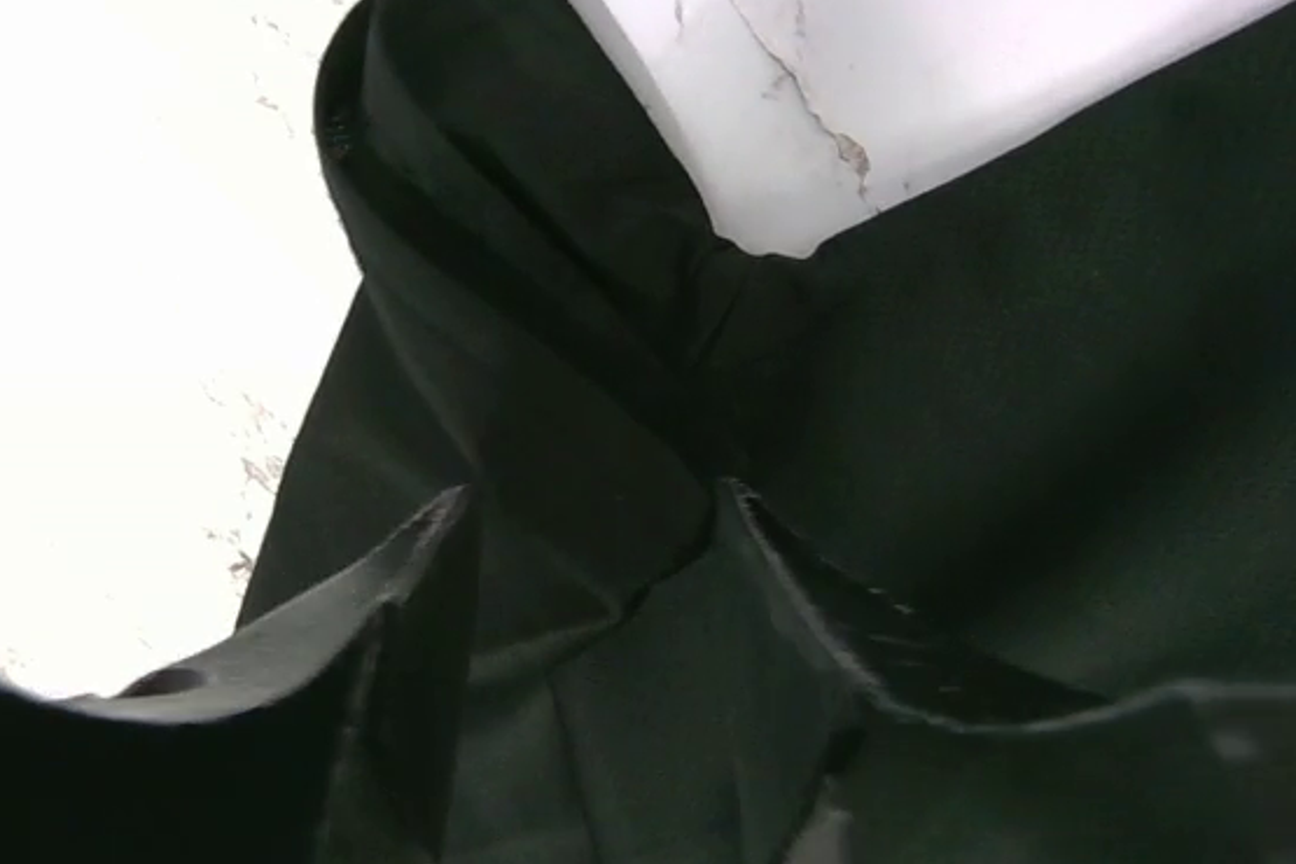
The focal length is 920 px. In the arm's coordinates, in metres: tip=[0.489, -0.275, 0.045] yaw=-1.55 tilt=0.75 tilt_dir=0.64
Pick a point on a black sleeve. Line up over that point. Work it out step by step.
Black sleeve: at (524, 248)
Spot straight below the gripper: (612, 491)
Error right in the image ≈ -0.015 m
Error up in the image ≈ 0.039 m
Image right, in the arm's axes = (cos(yaw), sin(yaw)) = (cos(-1.55), sin(-1.55)) = (0.021, -1.000)
Image up, in the arm's axes = (-sin(yaw), cos(yaw)) = (1.000, 0.021)
Move = error right × image right + error up × image up = -0.015 × (0.021, -1.000) + 0.039 × (1.000, 0.021) = (0.039, 0.016) m
New position = tip + move = (0.489, -0.275) + (0.039, 0.016) = (0.528, -0.259) m
Distance to move = √(0.039² + 0.016²) = 0.042 m
Lined up before moving (within 0.02 m)? 0.042 ≥ 0.02, so no
